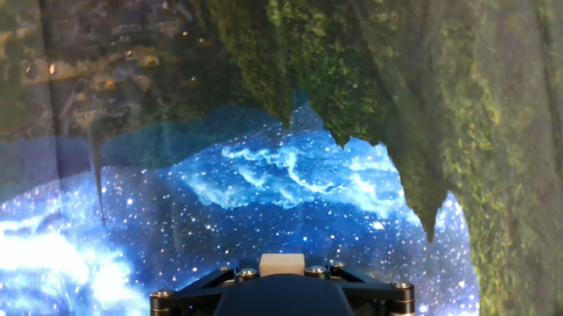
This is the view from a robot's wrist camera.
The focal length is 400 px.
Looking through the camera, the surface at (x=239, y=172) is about 0.340 metres away.
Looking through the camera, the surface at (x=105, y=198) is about 0.343 metres away.
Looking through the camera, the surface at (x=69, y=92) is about 0.343 metres away.
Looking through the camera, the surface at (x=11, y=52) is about 0.343 metres away.
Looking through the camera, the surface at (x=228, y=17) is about 0.338 metres away.
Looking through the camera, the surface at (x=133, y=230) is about 0.343 metres away.
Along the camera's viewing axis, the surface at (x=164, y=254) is 0.343 metres out.
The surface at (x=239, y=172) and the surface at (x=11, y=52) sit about 0.224 metres from each other.
